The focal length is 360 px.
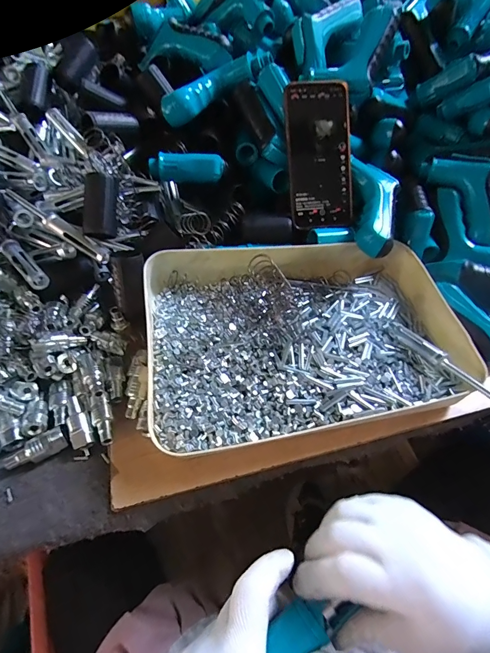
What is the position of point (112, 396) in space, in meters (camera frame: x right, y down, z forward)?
(-0.136, 0.072, 0.364)

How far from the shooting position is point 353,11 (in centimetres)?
45.8

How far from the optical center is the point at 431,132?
0.52 metres

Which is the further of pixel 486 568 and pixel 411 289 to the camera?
pixel 411 289

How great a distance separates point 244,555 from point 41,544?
57.7 centimetres

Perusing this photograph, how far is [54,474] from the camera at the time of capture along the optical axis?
1.079ft

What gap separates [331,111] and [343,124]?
0.02 metres

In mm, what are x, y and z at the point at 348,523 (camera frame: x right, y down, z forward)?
(71, 135, 244)

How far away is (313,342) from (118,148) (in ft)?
1.08

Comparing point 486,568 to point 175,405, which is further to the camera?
point 175,405

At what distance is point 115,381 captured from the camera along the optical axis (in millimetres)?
372

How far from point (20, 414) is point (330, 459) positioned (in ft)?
1.00

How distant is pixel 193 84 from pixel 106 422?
40.6cm

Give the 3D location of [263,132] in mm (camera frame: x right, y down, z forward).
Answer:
(22, -236, 433)

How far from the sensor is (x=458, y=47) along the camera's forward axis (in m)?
0.50

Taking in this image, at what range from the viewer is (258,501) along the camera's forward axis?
0.79 m

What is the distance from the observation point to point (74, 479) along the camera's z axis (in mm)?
325

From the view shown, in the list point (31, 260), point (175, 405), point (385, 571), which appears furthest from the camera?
point (31, 260)

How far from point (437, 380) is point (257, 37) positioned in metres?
0.51

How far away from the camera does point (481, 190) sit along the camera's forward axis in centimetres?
45.3

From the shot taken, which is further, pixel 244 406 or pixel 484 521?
pixel 484 521

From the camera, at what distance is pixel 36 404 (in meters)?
0.36

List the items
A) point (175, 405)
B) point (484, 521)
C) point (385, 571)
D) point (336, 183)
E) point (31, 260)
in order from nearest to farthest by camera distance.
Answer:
point (385, 571) < point (175, 405) < point (31, 260) < point (336, 183) < point (484, 521)
